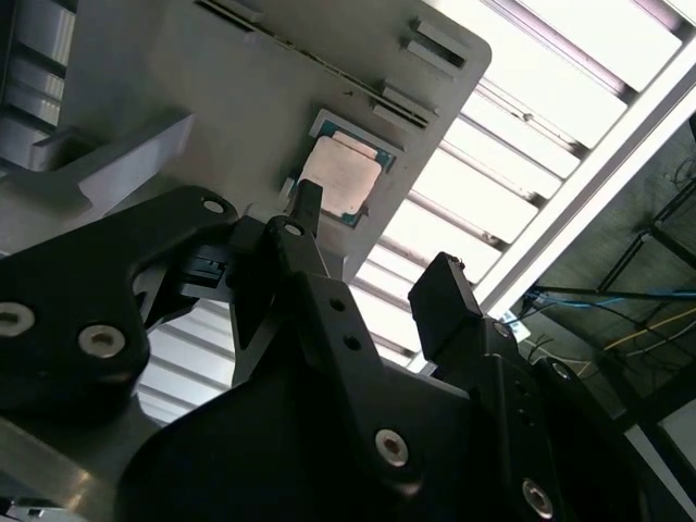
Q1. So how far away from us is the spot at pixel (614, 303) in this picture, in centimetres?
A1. 129.8 cm

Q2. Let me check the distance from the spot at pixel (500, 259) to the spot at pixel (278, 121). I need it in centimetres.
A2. 18.4 cm

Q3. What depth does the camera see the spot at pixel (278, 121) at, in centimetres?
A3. 26.4 cm

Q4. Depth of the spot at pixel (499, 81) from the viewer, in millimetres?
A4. 256 mm

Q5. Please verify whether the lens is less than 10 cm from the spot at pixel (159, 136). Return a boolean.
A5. false

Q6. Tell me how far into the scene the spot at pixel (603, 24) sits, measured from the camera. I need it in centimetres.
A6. 24.0 cm

